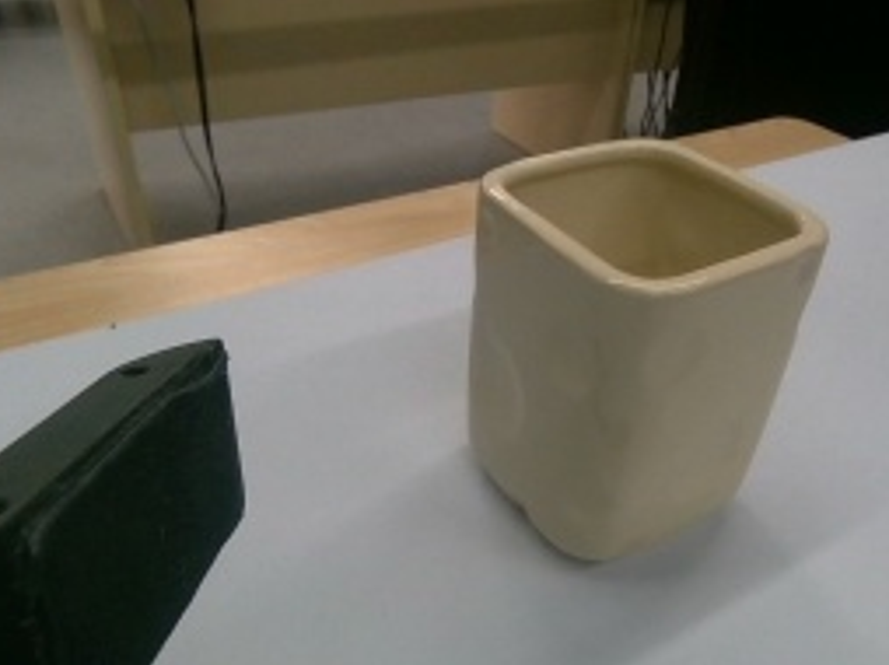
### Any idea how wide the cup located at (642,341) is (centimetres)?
Just about 9.6 cm.

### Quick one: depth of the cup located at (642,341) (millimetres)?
It's roughly 186 mm from the lens.

